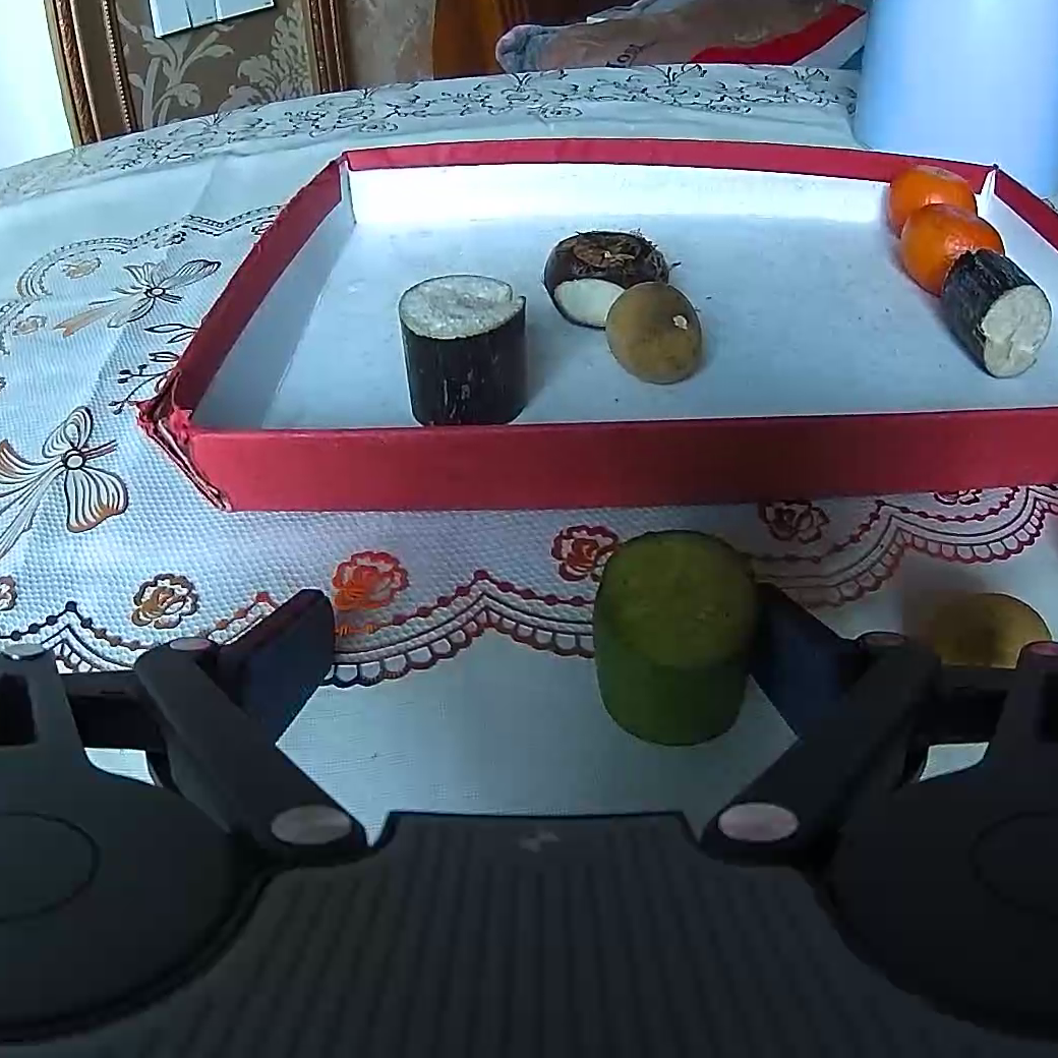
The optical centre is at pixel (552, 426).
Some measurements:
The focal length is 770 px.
Provide the 3D position vector of the white kettle in the camera's frame, axes x forward, y right, z up, in centimetres.
Answer:
(35.4, 25.5, 20.2)
